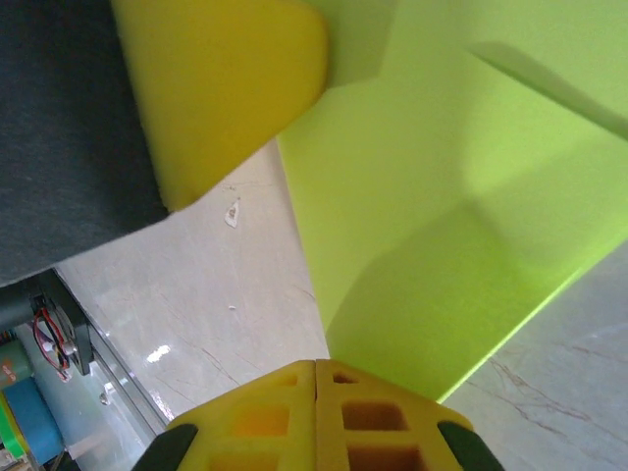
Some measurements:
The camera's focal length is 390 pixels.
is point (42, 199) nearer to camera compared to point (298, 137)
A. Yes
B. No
A
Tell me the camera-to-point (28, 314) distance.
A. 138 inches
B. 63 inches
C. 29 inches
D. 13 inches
D
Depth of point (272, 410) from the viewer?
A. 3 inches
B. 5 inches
A
